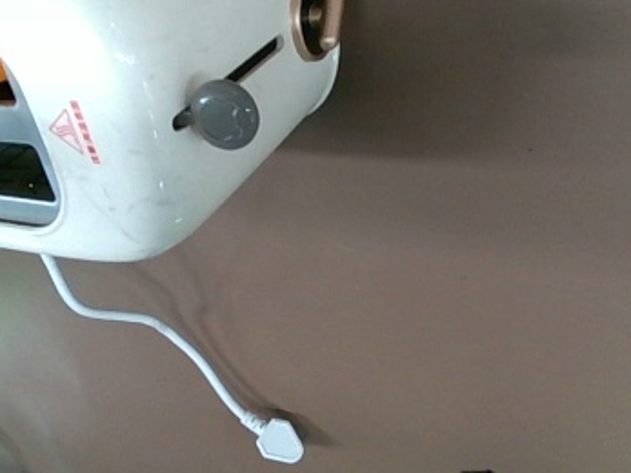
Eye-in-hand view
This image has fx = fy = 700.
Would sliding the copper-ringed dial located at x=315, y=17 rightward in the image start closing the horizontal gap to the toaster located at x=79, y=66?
no
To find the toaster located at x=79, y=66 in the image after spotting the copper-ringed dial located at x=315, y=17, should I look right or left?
left
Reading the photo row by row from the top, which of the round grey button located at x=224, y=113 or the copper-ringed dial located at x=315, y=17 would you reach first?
the copper-ringed dial
